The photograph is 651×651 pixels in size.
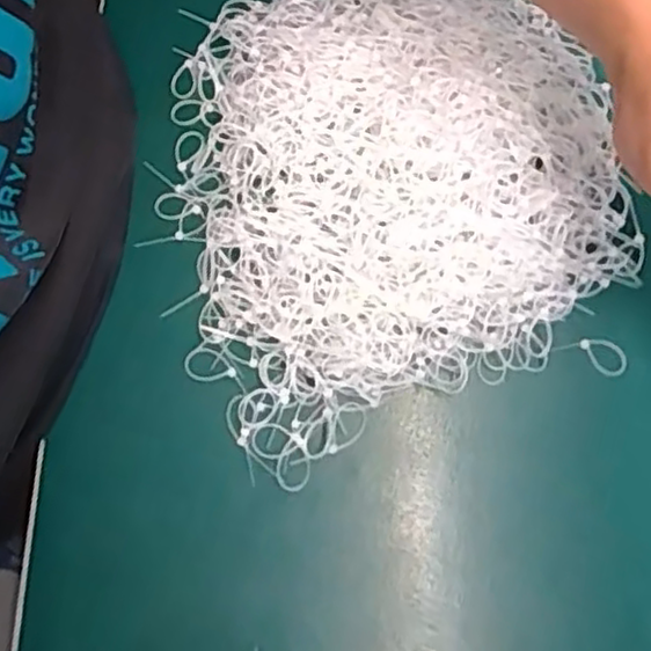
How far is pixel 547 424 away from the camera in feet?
1.258

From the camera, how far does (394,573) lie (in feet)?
1.221

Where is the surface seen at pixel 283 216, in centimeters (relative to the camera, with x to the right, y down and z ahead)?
(-2.0, -5.5, 37.2)

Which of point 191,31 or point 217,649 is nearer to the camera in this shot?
point 217,649

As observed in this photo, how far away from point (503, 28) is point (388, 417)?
0.213m

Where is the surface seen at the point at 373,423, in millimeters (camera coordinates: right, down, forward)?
(23, 41, 378)

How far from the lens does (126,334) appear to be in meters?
0.380

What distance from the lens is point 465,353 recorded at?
373 millimetres

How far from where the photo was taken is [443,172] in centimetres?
35.8

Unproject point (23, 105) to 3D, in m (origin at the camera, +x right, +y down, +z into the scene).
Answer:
(-0.121, -0.089, 0.298)

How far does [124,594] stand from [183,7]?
0.292m

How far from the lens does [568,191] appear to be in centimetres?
37.5

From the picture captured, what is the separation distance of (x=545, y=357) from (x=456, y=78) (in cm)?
14.1

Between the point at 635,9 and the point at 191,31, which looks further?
the point at 191,31

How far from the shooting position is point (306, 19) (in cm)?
38.9

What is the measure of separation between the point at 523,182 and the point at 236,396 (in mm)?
170

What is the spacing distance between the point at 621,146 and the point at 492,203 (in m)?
0.075

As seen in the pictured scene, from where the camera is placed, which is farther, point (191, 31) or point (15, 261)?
point (191, 31)

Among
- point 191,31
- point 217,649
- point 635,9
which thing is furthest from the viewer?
point 191,31

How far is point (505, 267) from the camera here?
1.206 ft

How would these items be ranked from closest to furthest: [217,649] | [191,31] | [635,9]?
1. [635,9]
2. [217,649]
3. [191,31]

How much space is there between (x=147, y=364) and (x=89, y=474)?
53 mm

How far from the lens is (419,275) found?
1.190 feet
